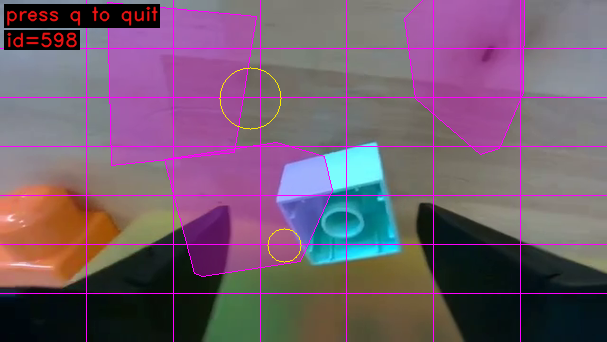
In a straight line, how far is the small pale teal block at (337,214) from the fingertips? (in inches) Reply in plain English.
The small pale teal block at (337,214) sits 0.4 inches from the gripper's fingertips.
